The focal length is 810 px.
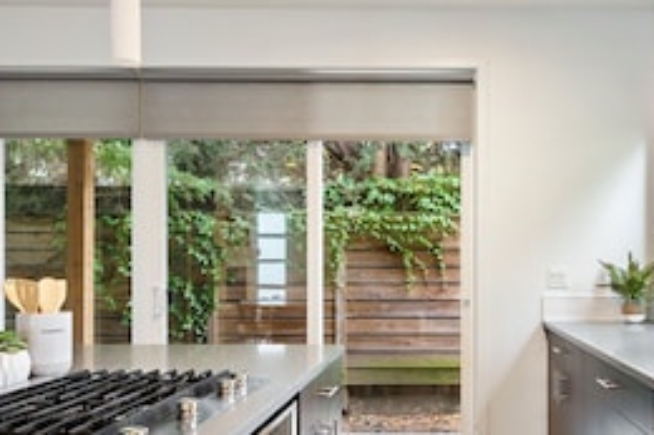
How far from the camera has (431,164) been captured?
16.1 ft

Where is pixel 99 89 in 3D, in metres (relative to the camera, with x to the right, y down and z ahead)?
(-1.25, -0.71, 4.89)

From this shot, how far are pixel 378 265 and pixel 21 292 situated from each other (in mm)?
2940

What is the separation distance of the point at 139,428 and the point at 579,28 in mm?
3872

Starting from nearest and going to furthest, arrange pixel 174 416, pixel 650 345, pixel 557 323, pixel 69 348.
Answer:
pixel 174 416
pixel 69 348
pixel 650 345
pixel 557 323

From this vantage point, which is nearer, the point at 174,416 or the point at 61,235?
the point at 174,416

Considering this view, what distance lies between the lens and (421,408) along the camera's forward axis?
497 cm

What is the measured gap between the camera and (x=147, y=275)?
4.87 m

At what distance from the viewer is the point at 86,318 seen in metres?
5.02

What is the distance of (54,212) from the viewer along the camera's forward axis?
5.04 m

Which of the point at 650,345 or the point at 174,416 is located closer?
the point at 174,416

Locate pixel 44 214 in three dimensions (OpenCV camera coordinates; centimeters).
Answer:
(-162, 0, 506)

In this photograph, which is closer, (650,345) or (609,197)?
(650,345)

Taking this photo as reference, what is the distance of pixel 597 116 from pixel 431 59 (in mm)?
990

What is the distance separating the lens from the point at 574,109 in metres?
4.46

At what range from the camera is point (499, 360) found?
4440 mm

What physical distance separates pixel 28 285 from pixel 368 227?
288cm

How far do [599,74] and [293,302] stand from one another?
2206mm

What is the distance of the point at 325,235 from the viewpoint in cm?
485

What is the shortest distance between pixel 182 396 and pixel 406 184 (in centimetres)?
336

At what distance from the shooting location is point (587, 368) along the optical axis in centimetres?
319

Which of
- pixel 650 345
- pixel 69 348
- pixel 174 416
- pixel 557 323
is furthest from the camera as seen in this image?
pixel 557 323

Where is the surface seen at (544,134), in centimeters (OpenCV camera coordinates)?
(123, -47, 447)
